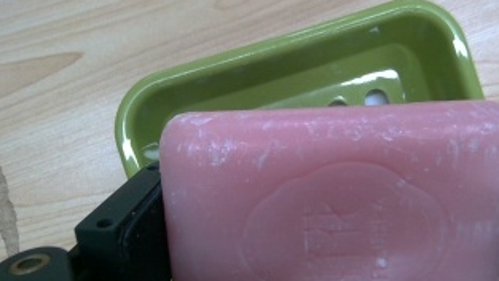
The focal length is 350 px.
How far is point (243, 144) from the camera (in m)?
0.070
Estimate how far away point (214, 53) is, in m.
0.154
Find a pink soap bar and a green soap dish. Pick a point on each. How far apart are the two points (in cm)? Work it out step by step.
Pink soap bar: at (341, 219), depth: about 7.3 cm
Green soap dish: at (294, 67), depth: about 13.2 cm
Difference in the image plane: about 5.1 cm
Depth difference = 13.2 - 7.3 = 5.9 cm
Straight-line distance = sqrt(difference in the image plane^2 + depth difference^2) = sqrt(5.1^2 + 5.9^2) = 7.8 cm
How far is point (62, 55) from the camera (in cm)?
15.2
